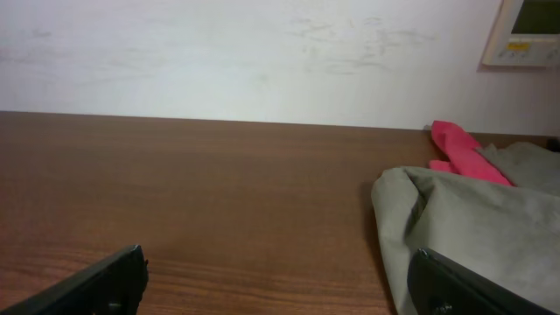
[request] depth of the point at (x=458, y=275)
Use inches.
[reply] Around 2.8 in.
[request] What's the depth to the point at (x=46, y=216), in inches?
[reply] Maybe 14.1 in.
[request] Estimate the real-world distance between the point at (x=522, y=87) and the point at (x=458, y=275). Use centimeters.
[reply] It's about 68.3 cm.
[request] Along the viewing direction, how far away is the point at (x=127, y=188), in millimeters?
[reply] Somewhere near 413 mm.
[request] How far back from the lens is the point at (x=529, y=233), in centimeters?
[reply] About 28.9 cm from the camera.
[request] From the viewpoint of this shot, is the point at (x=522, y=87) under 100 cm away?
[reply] Yes.
